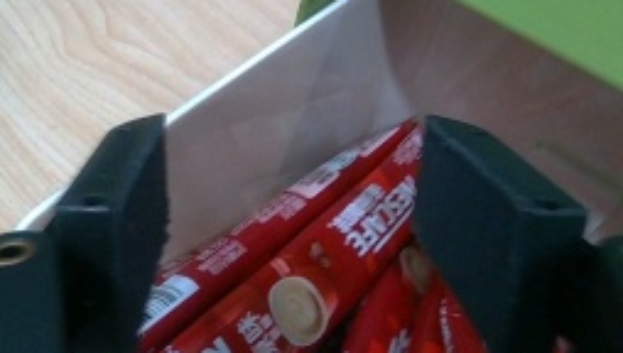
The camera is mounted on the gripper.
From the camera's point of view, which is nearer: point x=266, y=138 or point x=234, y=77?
point x=234, y=77
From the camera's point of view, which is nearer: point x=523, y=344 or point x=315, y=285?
point x=523, y=344
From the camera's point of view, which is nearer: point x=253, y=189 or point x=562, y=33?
point x=562, y=33
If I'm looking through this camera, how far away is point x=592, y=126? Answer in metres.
0.147 meters
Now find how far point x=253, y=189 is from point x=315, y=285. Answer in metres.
0.038 meters
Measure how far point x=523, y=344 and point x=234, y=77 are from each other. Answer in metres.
0.077 meters
